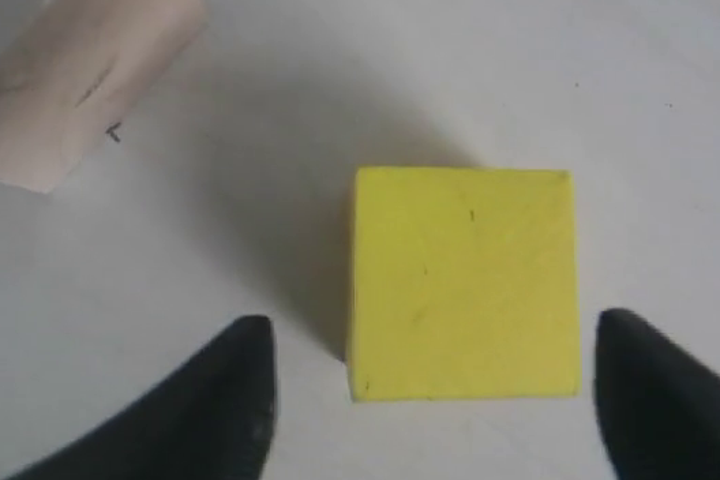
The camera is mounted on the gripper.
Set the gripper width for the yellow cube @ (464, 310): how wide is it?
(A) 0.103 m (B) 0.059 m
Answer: (B) 0.059 m
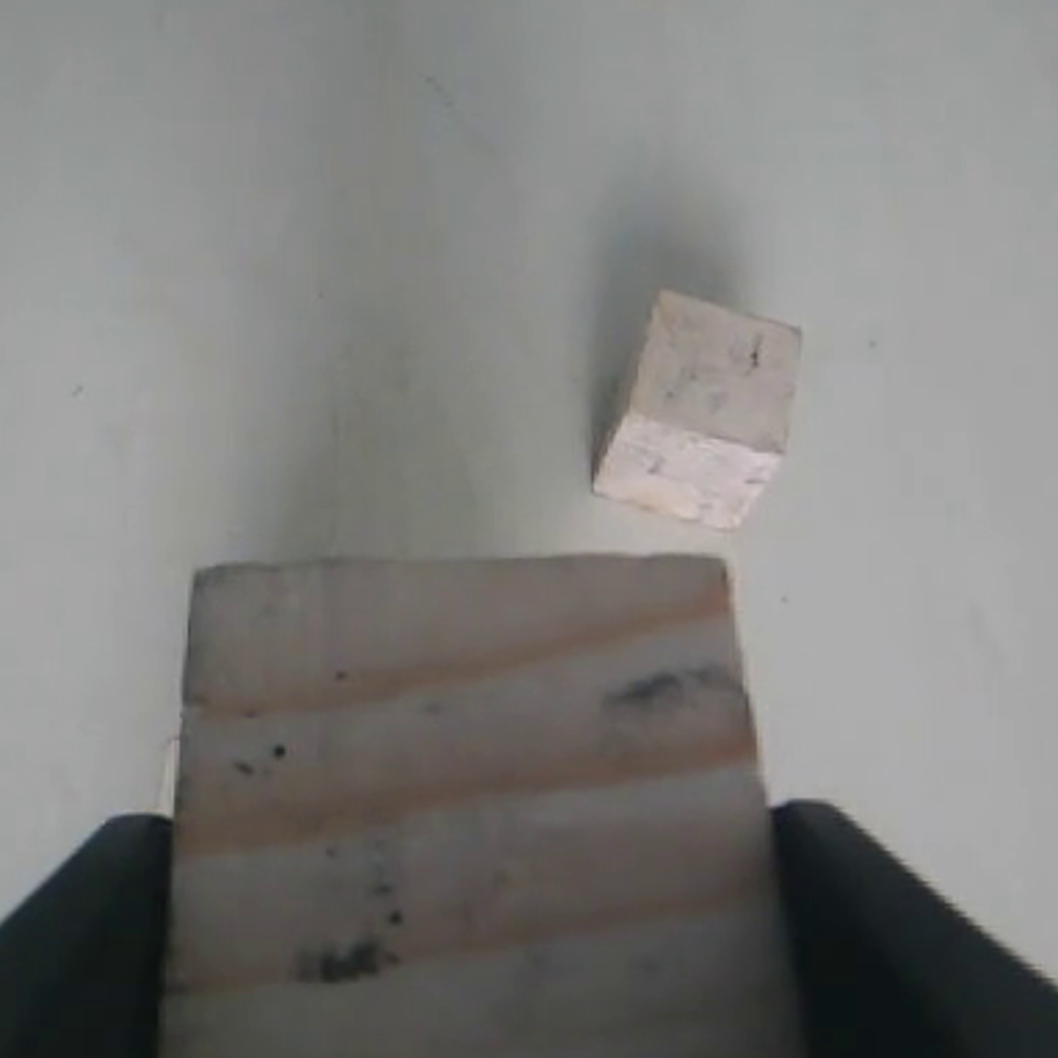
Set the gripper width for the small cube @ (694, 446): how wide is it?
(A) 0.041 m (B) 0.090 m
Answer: (A) 0.041 m
